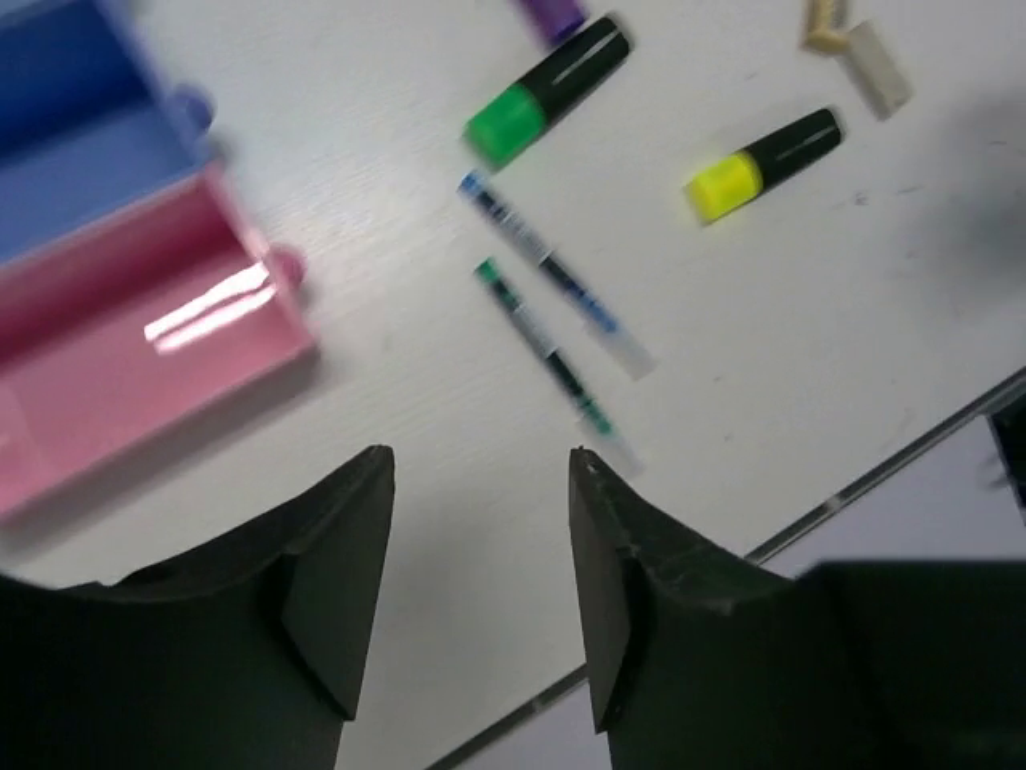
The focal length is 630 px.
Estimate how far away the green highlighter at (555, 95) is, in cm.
31.5
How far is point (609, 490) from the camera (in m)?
0.112
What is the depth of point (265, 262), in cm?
23.2
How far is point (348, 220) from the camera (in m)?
0.311
